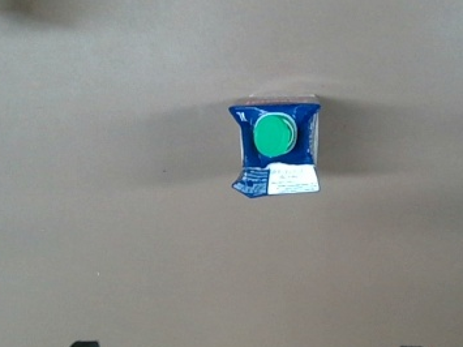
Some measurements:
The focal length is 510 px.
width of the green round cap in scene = 3.2 centimeters
